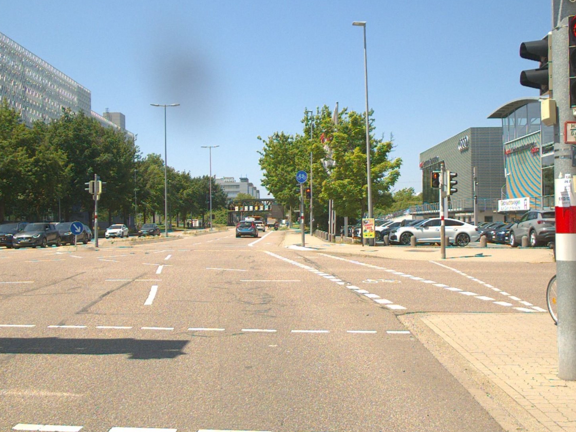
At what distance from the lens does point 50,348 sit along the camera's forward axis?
7.30 m

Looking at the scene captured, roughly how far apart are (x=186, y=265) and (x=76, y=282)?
557 centimetres

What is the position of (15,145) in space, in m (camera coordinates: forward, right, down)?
(62.75, -26.49, -6.58)

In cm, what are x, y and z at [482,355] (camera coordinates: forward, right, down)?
(692, 212, 145)

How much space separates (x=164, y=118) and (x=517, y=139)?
32.5m

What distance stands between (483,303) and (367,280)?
4.08 metres

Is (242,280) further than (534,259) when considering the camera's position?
No

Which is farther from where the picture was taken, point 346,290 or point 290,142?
point 290,142

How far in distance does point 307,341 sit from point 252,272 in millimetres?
9297

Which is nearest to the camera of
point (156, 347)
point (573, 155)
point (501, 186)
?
point (156, 347)

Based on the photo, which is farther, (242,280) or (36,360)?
(242,280)

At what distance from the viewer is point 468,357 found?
271 inches

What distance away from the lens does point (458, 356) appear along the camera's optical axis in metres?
6.93

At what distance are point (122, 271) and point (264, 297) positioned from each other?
695 cm

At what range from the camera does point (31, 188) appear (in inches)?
2846

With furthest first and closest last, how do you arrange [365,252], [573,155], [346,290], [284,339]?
[573,155]
[365,252]
[346,290]
[284,339]

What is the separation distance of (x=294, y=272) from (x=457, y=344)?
31.6 feet

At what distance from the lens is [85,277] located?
51.0ft

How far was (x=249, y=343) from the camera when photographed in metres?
7.61

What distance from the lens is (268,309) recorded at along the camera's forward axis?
10.3m

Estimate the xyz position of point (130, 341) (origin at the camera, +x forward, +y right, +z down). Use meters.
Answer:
(7.71, -1.88, 1.43)

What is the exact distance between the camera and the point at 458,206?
74996 mm

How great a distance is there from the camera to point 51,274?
54.7 feet
